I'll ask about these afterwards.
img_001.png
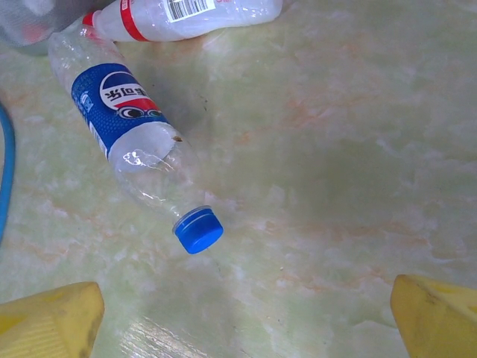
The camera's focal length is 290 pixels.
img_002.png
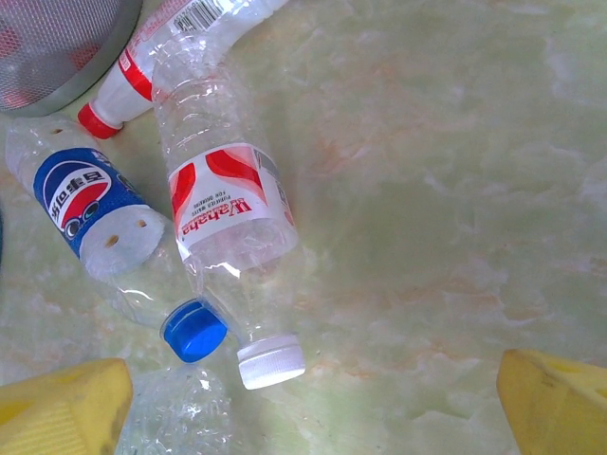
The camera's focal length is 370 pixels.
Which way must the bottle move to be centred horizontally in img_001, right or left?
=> right
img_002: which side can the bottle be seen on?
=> left
